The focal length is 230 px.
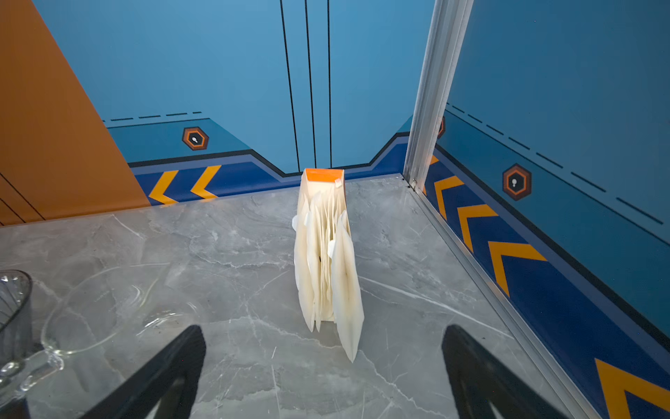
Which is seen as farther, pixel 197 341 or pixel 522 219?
pixel 522 219

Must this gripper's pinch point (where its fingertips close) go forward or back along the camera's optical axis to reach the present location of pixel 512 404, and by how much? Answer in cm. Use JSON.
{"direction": "back", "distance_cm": 3.4}

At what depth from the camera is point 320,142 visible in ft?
1.631

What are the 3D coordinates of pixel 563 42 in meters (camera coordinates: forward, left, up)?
(0.257, -0.260, 0.165)

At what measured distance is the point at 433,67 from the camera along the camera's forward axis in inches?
17.06

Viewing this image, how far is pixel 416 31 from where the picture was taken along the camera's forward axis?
1.351ft

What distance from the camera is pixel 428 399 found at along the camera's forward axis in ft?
0.770

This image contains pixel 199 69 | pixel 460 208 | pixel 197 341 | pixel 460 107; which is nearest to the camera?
pixel 197 341

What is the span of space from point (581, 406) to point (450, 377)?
31.4 cm

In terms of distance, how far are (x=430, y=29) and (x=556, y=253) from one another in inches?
14.83

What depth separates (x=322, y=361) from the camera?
10.29 inches

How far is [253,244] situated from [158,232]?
0.180 metres

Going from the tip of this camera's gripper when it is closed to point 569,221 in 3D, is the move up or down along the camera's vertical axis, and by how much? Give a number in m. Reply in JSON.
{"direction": "up", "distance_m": 0.030}

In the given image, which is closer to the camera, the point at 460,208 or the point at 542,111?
the point at 542,111

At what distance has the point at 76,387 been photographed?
248 mm

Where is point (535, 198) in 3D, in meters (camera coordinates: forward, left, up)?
(0.303, -0.269, 0.005)

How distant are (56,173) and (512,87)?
2.521 feet

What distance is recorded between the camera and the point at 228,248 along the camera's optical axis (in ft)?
1.266

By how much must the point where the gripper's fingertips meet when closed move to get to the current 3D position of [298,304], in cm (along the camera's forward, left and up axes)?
(21.8, 3.7, -7.6)

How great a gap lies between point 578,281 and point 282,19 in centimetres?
50.8

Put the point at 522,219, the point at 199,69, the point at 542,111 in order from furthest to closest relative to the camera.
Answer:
the point at 199,69 → the point at 522,219 → the point at 542,111

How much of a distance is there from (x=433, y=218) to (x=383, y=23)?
0.335m

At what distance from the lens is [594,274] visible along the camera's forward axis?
24.9 centimetres

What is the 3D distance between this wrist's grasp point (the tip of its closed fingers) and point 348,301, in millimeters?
150

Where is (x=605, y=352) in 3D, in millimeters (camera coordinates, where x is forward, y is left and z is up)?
(247, -292, -147)

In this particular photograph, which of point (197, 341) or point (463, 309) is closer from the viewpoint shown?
point (197, 341)

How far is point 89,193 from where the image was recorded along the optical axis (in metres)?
0.467
